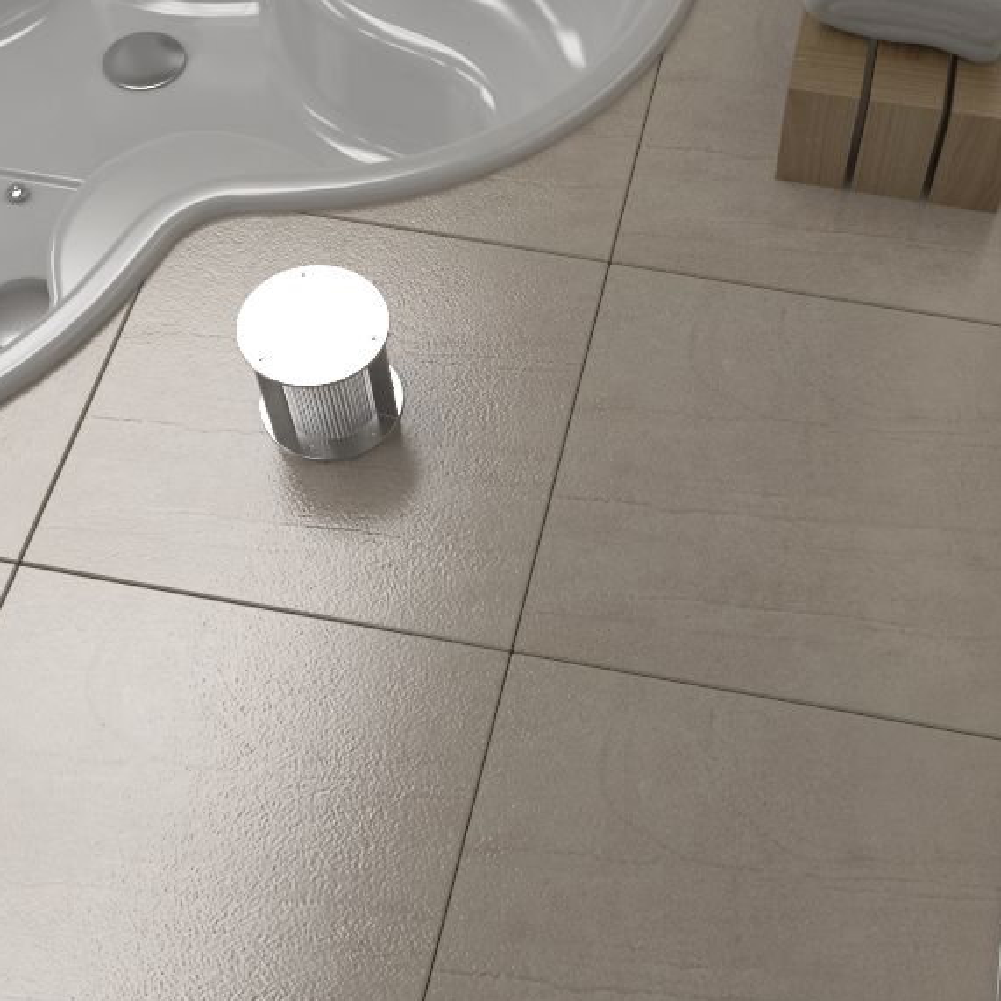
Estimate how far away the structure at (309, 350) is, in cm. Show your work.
Opposite edges: (319, 265), (319, 459)
True span ≈ 19.8 cm
Span in the image = 459 − 265 = 194 px
Focal length ≈ 1550 px
Distance from the camera = focal length × true span ÷ span in the image = 1550 × 19.8 ÷ 194 = 158.2 cm
